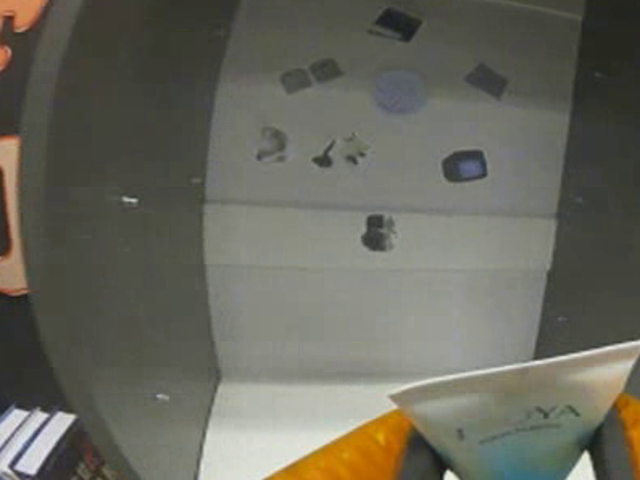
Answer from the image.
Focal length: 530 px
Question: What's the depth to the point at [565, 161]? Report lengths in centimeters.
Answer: Approximately 50.4 centimeters.

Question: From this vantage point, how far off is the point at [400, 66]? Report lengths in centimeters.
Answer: Somewhere near 49.8 centimeters.

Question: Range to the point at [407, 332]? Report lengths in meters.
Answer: Close to 0.560 meters.

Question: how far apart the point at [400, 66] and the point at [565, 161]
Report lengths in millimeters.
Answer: Around 208 millimeters, point to point.

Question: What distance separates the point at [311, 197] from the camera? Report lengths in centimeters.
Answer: 53.0 centimeters, roughly.

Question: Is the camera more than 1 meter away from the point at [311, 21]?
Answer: No.

